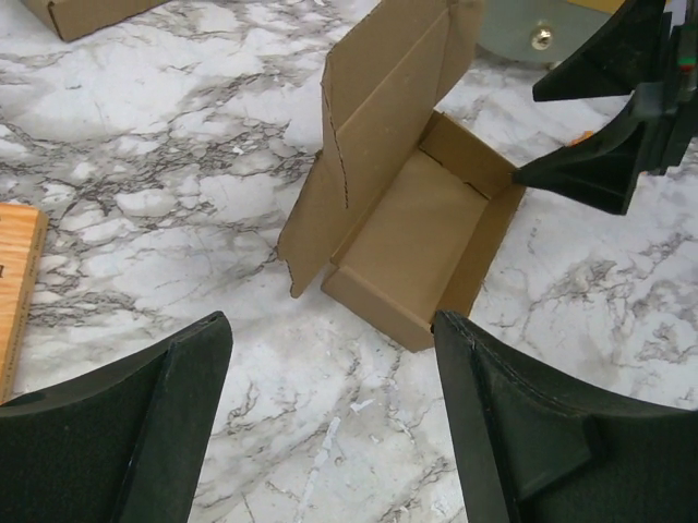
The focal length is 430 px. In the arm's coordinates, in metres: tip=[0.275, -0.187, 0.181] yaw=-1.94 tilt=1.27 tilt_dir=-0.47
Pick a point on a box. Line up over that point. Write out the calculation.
Box: at (406, 206)
Spot straight below the gripper: (266, 380)
Error right in the image: about 0.112 m
Error up in the image: about 0.155 m
Image right, in the arm's axes = (cos(yaw), sin(yaw)) = (cos(-1.94), sin(-1.94)) = (-0.361, -0.933)
Image up, in the arm's axes = (-sin(yaw), cos(yaw)) = (0.933, -0.361)
Move = error right * image right + error up * image up = 0.112 * (-0.361, -0.933) + 0.155 * (0.933, -0.361) = (0.104, -0.160) m
New position = tip + move = (0.275, -0.187) + (0.104, -0.160) = (0.379, -0.347) m
Distance to move = sqrt(0.104^2 + (-0.160)^2) = 0.191 m
Lined up before moving (within 0.02 m)? 0.191 >= 0.02, so no
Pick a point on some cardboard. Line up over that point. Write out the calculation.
Cardboard: at (73, 19)
Spot straight below the gripper: (266, 380)
Error right in the image: about -0.169 m
Error up in the image: about 0.259 m
Image right, in the arm's axes = (cos(yaw), sin(yaw)) = (cos(-1.94), sin(-1.94)) = (-0.361, -0.933)
Image up, in the arm's axes = (-sin(yaw), cos(yaw)) = (0.933, -0.361)
Move = error right * image right + error up * image up = -0.169 * (-0.361, -0.933) + 0.259 * (0.933, -0.361) = (0.303, 0.064) m
New position = tip + move = (0.275, -0.187) + (0.303, 0.064) = (0.578, -0.123) m
Distance to move = sqrt(0.303^2 + 0.064^2) = 0.310 m
Lined up before moving (within 0.02 m)? 0.310 >= 0.02, so no
